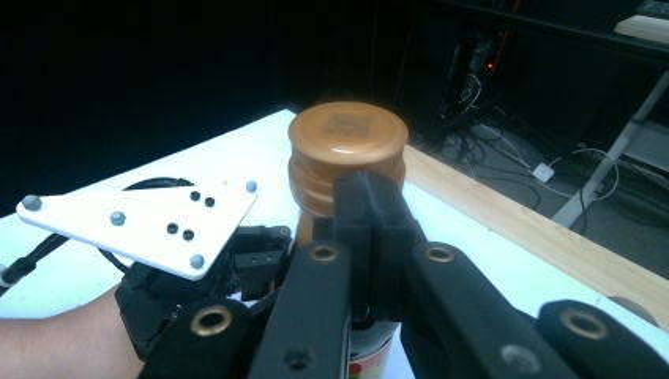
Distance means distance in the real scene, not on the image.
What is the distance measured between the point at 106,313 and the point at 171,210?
0.077 meters

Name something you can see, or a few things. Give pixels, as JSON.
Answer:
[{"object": "cap", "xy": [347, 146]}]

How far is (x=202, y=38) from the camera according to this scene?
0.794 meters

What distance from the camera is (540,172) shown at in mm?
1572

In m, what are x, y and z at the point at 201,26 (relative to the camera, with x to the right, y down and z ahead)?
(-0.302, -0.372, 0.777)

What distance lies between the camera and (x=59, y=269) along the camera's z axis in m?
0.341

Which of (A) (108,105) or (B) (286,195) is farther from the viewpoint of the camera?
(A) (108,105)

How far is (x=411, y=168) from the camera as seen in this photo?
0.523 metres

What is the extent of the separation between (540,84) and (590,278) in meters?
1.466

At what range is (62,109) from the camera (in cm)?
64.7

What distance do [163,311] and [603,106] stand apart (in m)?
1.677

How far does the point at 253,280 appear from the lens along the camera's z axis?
196 millimetres

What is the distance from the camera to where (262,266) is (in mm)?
197

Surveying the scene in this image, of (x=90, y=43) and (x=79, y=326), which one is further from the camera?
(x=90, y=43)

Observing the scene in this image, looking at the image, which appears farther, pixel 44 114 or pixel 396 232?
pixel 44 114

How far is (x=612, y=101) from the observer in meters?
1.292

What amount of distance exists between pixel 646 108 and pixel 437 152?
78.0cm

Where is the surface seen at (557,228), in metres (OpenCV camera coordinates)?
(0.287, 0.050, 0.436)
